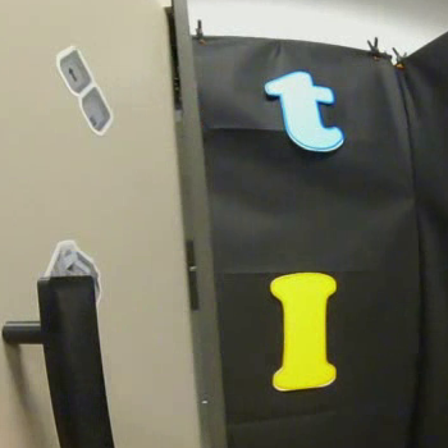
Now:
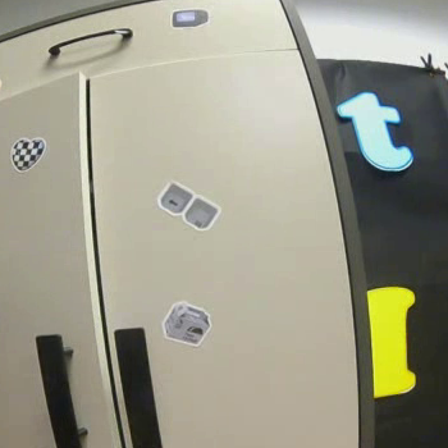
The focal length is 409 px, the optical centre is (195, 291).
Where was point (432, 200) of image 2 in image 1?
[363, 184]
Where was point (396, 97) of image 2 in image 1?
[332, 78]
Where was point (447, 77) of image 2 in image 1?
[393, 61]
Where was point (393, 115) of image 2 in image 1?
[326, 95]
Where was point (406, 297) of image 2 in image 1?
[327, 284]
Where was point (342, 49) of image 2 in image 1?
[282, 29]
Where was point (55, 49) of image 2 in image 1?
out of view
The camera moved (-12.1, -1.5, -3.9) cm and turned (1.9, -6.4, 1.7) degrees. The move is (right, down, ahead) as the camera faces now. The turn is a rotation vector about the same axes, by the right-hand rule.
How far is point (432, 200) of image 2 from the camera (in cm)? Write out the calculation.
Same point in image 1: (363, 184)
Lens distortion: too large to triangulate
Depth by eye ≈ 97.9 cm
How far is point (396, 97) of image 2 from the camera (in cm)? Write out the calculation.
Same point in image 1: (332, 78)
Lens distortion: too large to triangulate
Depth by eye ≈ 100.9 cm
